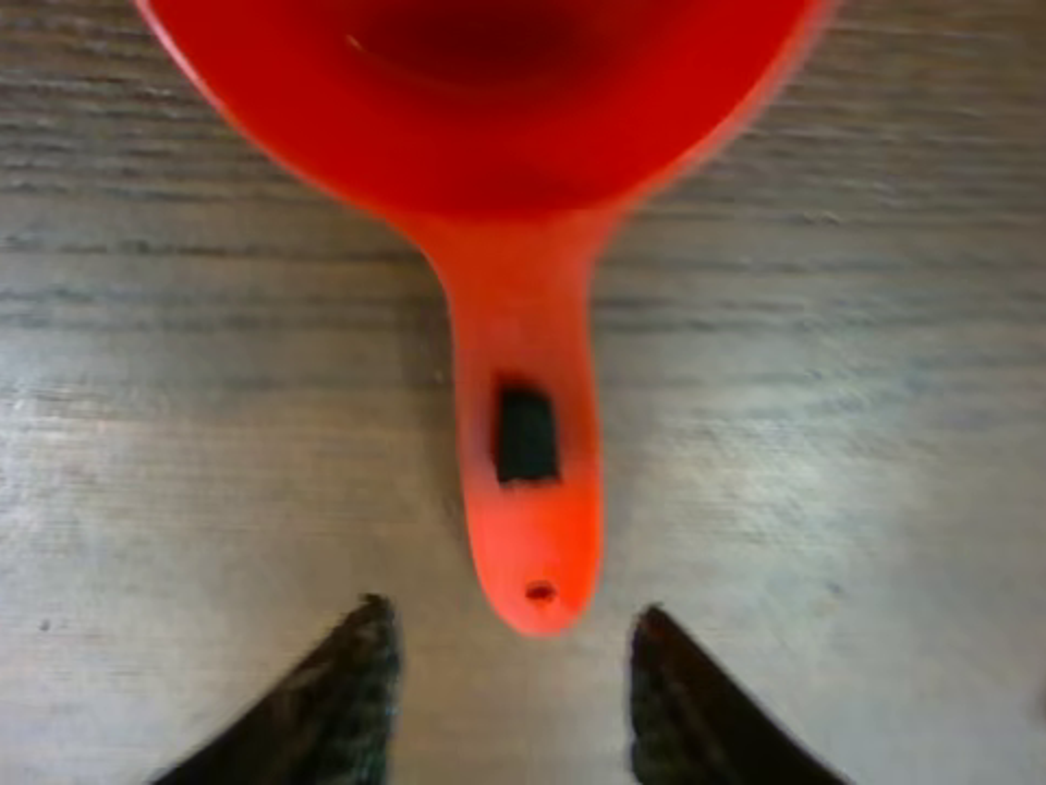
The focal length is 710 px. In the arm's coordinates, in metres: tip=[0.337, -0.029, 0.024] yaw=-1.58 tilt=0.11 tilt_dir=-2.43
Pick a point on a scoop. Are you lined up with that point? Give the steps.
Scoop: at (434, 123)
Spot straight below the gripper: (509, 531)
Offset right in the image ≈ -0.009 m
Offset up in the image ≈ 0.064 m
Image right, in the arm's axes = (cos(yaw), sin(yaw)) = (cos(-1.58), sin(-1.58)) = (-0.009, -1.000)
Image up, in the arm's axes = (-sin(yaw), cos(yaw)) = (1.000, -0.009)
Move = offset right × image right + offset up × image up = -0.009 × (-0.009, -1.000) + 0.064 × (1.000, -0.009) = (0.064, 0.008) m
Target = tip + move = (0.337, -0.029) + (0.064, 0.008) = (0.401, -0.021) m
Distance to move = √(0.064² + 0.008²) = 0.064 m
Lined up (within 0.02 m)? 0.064 ≥ 0.02, so no
